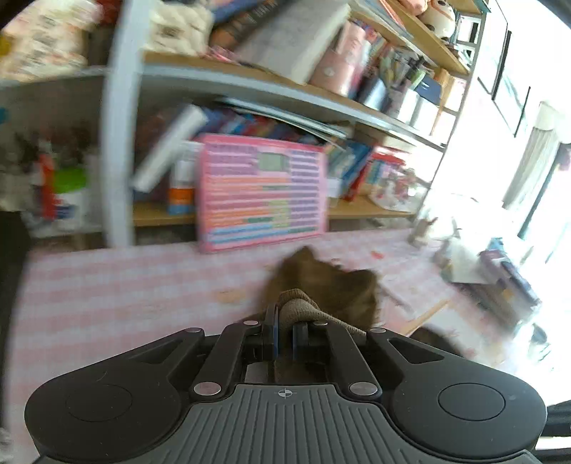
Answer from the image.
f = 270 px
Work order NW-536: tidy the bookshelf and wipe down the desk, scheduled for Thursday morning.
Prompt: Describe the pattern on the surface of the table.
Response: It has a pale pink checked pattern.

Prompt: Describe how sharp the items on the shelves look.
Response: Blurry and out of focus

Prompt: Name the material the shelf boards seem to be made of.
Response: Wood

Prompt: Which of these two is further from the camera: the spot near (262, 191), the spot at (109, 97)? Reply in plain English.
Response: The spot near (262, 191) is further.

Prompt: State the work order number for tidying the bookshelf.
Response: The work order number is NW-536.

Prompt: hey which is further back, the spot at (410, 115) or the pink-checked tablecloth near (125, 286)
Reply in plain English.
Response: the spot at (410, 115)

